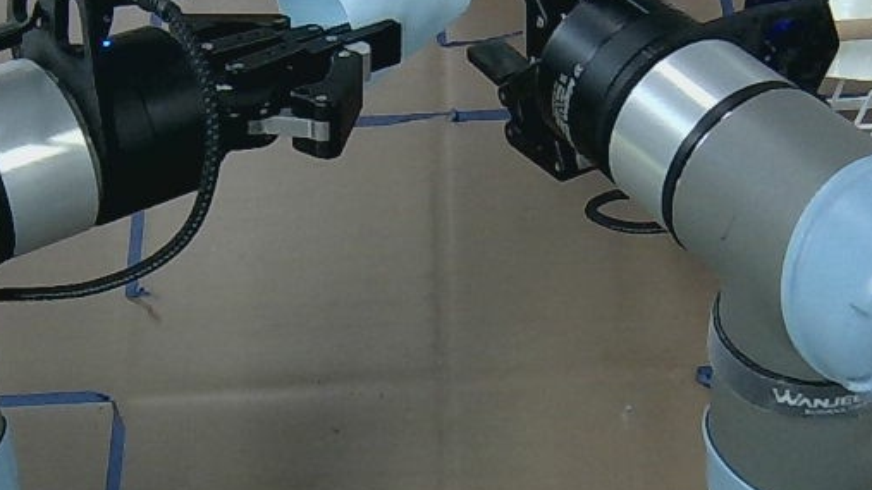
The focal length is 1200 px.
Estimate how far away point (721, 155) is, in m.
0.45
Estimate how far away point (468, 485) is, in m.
0.85
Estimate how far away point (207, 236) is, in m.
0.95
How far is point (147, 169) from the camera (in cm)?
50.5
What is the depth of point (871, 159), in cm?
42.0
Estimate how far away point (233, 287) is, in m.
0.93
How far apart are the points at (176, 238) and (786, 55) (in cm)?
54.8
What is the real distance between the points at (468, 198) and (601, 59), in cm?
44.7
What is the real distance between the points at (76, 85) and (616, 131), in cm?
21.9
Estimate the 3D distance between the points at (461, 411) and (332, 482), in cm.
10.6
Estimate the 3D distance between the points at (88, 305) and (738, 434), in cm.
58.5
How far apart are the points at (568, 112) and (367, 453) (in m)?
0.39
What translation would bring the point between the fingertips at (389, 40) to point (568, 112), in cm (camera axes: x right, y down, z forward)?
8.0, 5.7, -8.7
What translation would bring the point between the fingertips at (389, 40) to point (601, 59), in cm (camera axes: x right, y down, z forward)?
9.2, 3.9, -10.5
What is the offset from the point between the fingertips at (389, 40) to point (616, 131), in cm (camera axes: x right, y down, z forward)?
9.6, 7.2, -11.5
